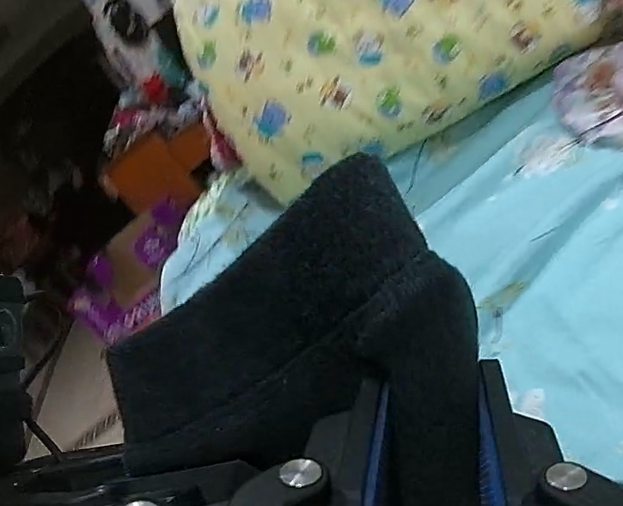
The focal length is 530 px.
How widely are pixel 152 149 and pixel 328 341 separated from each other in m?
2.678

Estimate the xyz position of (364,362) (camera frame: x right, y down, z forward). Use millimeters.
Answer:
(11, 24, 113)

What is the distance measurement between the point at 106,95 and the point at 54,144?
65.7 cm

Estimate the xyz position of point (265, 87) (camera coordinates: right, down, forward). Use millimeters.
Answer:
(-49, -161, 505)

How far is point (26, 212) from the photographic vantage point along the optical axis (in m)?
4.217

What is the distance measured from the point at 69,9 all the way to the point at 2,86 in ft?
2.985

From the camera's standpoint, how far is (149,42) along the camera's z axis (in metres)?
2.843

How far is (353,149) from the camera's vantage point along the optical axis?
519 millimetres

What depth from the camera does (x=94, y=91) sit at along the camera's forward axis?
412.7 cm

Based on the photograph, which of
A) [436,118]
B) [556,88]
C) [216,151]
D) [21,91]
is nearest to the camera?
[556,88]

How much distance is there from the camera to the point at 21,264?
150.69 inches

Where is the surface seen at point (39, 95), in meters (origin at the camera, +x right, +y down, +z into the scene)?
(-2.462, -1.310, 4.074)

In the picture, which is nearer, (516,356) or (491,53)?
(516,356)

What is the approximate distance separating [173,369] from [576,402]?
0.792ft

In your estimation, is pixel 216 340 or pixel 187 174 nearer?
pixel 216 340

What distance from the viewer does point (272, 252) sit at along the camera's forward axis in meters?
0.113

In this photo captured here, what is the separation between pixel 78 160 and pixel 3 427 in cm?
460.4

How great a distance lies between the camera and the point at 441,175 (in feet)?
1.693

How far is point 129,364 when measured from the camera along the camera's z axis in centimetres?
12.5

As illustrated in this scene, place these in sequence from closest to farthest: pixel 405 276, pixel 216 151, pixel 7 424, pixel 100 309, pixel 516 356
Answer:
pixel 405 276 < pixel 7 424 < pixel 516 356 < pixel 216 151 < pixel 100 309

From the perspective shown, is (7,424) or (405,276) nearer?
(405,276)

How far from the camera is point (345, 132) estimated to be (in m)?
0.508

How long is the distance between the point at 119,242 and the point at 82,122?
7.238 feet
